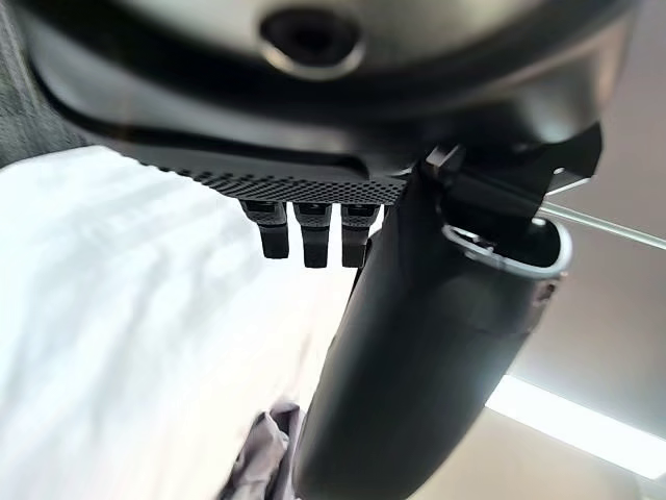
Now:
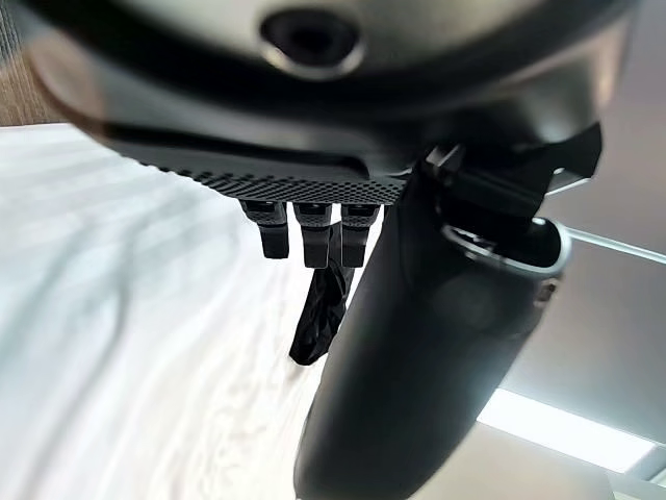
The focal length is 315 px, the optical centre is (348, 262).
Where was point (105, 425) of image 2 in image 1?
[184, 435]
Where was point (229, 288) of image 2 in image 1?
[280, 304]
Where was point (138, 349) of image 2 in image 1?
[210, 368]
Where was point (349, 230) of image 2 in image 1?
on the gripper
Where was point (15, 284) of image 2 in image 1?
[106, 310]
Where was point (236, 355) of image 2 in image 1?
[282, 361]
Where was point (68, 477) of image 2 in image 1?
[155, 481]
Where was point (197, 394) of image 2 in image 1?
[250, 399]
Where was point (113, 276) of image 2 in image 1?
[187, 300]
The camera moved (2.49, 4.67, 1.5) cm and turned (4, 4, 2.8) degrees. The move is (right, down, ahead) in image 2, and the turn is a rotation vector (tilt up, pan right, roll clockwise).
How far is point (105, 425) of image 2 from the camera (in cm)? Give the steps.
In image 1: (184, 435)
Lens distortion: small
Corrected for the turn = (184, 435) rotated by (-4, -4, -2.8) degrees = (157, 482)
Shift in y = 482 - 425 = 57 px
Pixels from centre = 482 - 262 = 220 px
Depth = (focal length × move down - pixels from centre × move ahead) / shift = (315 × 4.67 - 220 × 1.5) / 57 = (1471.05 - 330) / 57 = 1141.05 / 57 = 20.0 cm
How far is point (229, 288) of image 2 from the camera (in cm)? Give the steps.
In image 1: (280, 304)
Lens distortion: small
Corrected for the turn = (280, 304) rotated by (-4, -4, -2.8) degrees = (258, 332)
Shift in y = 332 - 288 = 44 px
Pixels from centre = 332 - 262 = 70 px
Depth = (focal length × move down - pixels from centre × move ahead) / shift = (315 × 4.67 - 70 × 1.5) / 44 = (1471.05 - 105) / 44 = 1366.05 / 44 = 31.0 cm
